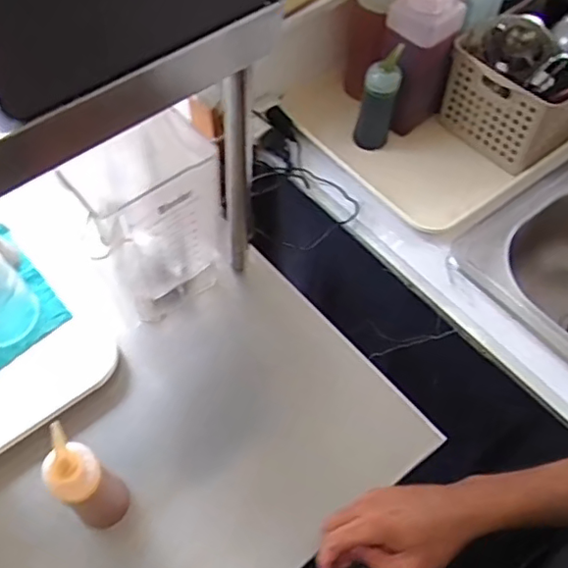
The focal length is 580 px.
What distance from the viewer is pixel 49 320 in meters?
0.68

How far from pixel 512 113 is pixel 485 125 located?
0.06 meters

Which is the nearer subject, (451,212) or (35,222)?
(35,222)

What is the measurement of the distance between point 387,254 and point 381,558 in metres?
0.41

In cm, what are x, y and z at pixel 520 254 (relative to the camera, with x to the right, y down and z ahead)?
(35.3, -4.3, 90.9)

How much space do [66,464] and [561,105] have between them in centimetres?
71.5

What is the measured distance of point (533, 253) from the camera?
91.4 centimetres

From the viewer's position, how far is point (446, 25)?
80.3 cm

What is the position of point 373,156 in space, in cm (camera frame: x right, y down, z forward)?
(13.1, -18.9, 88.9)

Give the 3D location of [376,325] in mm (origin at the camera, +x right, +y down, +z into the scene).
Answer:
(124, 57, 805)

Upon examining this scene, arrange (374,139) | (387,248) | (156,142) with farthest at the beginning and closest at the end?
(374,139)
(387,248)
(156,142)

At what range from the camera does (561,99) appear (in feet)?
2.55

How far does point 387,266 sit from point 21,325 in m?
0.47

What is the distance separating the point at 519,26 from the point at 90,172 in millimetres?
577

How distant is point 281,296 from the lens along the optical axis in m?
0.74

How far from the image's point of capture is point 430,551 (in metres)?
0.48

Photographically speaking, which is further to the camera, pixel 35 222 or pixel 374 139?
pixel 374 139

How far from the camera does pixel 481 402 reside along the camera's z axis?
0.78 m

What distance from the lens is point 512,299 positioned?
2.574 feet

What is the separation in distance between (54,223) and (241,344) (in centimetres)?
29.5

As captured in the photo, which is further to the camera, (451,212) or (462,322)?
(451,212)

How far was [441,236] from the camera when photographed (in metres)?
0.81

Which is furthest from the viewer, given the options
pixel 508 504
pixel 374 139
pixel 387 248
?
pixel 374 139
